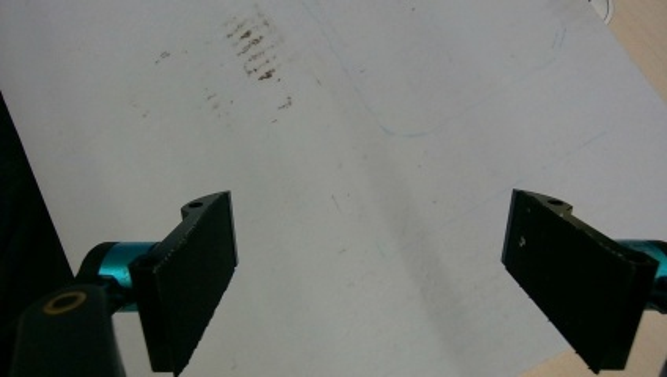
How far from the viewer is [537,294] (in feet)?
0.289

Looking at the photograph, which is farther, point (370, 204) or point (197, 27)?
point (197, 27)

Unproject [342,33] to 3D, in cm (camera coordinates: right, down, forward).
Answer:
(0.8, -13.8, 30.4)

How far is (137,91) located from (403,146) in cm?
25.0

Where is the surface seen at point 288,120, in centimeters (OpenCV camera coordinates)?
(-3.9, -5.9, 29.9)

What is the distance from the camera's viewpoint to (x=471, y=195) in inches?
10.81

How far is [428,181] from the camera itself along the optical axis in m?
0.280

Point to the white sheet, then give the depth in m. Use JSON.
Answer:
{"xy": [354, 157], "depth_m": 0.288}

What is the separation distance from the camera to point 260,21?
12.35 inches

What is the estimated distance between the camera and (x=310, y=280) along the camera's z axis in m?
0.279

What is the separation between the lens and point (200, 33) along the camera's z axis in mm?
319

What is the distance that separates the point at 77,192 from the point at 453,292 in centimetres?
34.2

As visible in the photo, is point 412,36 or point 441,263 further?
point 412,36

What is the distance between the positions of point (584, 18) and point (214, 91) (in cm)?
32.3

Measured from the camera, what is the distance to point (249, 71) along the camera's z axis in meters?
0.309

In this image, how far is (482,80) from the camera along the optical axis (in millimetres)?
285

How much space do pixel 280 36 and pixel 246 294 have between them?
0.229m

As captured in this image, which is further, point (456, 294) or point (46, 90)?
point (46, 90)
